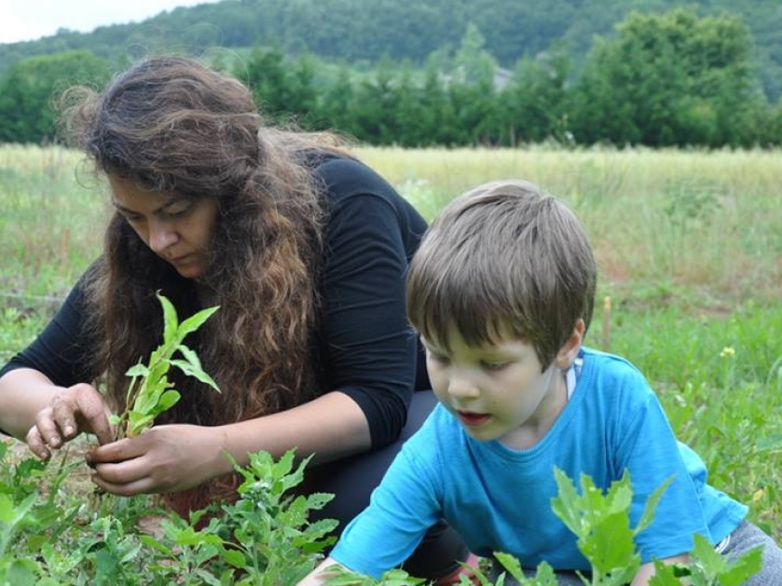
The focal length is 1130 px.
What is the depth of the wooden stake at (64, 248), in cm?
737.9
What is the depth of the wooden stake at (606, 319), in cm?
460.5
